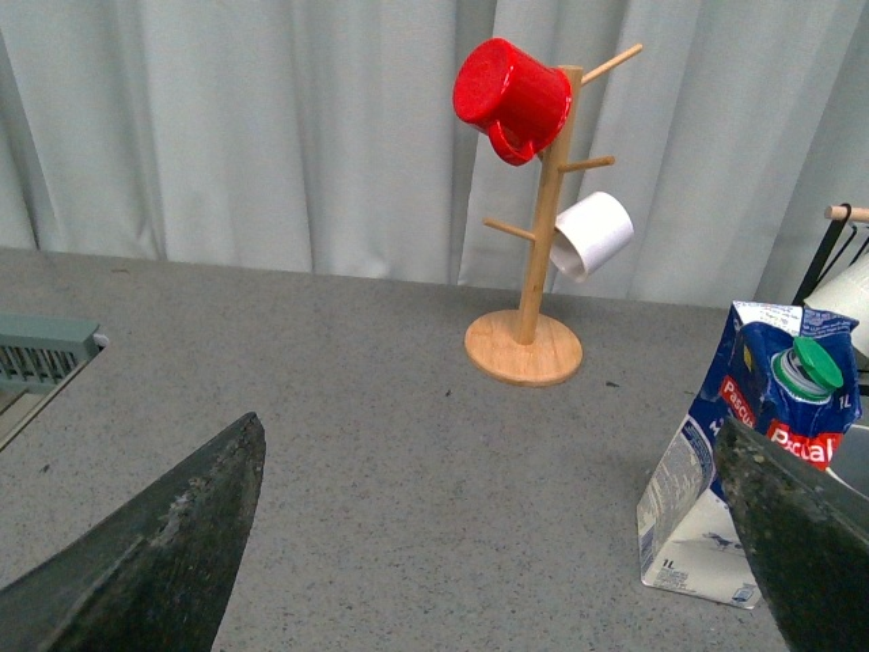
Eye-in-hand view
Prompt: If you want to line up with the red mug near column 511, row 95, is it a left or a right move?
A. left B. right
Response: B.

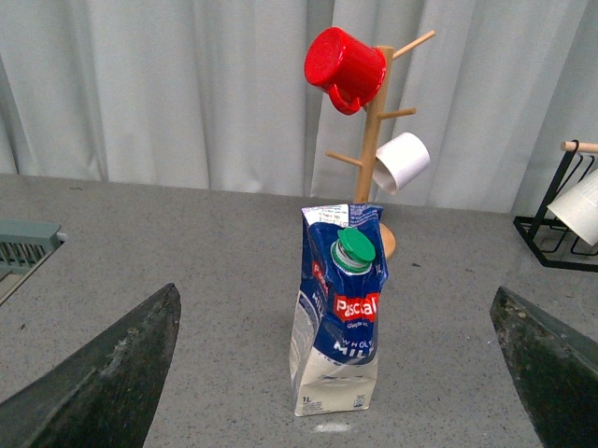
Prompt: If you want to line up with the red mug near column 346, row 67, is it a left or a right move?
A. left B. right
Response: B.

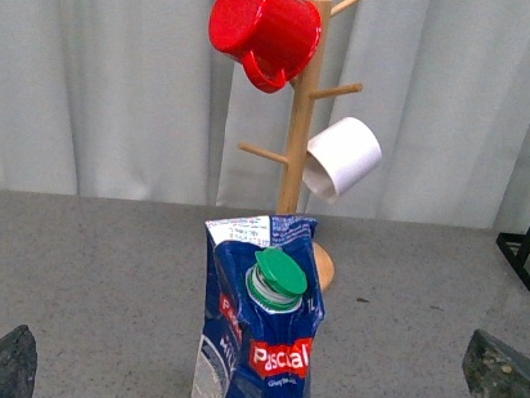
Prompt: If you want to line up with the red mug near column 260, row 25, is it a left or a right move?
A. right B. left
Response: A.

